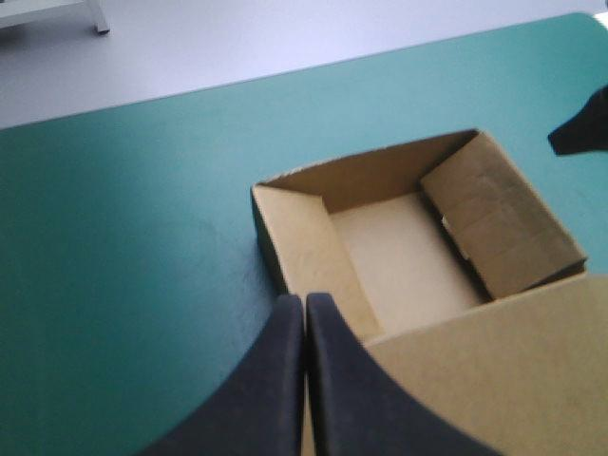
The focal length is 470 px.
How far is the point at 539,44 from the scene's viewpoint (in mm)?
779

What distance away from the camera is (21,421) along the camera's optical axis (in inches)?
17.65

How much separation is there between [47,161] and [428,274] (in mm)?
499

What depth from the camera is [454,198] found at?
540mm

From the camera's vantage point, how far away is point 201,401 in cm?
46.3

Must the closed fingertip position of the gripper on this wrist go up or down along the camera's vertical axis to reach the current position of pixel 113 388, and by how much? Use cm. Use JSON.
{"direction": "down", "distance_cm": 14.9}

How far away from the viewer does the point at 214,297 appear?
52.1 cm

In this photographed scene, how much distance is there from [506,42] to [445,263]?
1.446 feet

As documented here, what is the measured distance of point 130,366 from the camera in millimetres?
479

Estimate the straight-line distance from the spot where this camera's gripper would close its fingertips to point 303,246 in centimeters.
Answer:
32.6

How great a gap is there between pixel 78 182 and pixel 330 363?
0.59m

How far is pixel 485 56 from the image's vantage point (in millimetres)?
758

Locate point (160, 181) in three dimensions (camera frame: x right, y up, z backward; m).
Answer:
(-0.180, 0.029, -0.604)

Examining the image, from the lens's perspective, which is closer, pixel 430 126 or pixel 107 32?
pixel 430 126

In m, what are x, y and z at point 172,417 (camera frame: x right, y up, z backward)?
(-0.123, -0.204, -0.455)

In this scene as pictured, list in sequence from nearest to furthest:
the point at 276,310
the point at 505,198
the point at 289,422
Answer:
the point at 289,422 < the point at 276,310 < the point at 505,198

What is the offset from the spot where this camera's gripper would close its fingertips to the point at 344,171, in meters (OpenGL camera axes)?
(0.046, 0.068, -0.388)

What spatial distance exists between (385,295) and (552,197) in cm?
26.6

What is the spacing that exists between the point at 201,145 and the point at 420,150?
0.959 feet

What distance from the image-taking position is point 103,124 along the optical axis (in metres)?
0.65

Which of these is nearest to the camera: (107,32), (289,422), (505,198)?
(289,422)

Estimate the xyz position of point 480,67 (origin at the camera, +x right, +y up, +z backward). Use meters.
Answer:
(0.282, 0.215, -0.743)

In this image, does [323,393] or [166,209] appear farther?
[166,209]

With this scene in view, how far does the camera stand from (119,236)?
0.56 meters

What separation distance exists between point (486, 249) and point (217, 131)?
379mm

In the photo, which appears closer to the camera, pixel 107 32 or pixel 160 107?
pixel 160 107

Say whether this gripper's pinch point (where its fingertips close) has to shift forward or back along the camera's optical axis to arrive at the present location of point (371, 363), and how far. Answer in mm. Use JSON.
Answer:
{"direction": "back", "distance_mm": 36}
